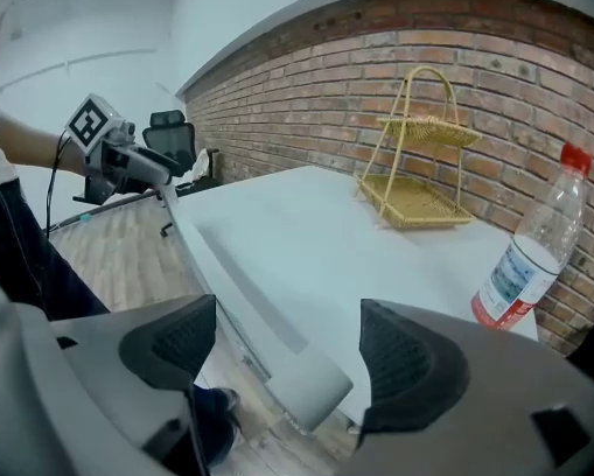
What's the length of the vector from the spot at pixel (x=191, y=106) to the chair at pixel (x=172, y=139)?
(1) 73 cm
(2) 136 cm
(1)
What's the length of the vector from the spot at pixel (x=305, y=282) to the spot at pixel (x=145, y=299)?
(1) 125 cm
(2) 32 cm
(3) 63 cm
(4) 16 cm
(1)
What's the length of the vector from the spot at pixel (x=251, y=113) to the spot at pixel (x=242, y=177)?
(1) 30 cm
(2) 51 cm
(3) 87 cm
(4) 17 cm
(2)
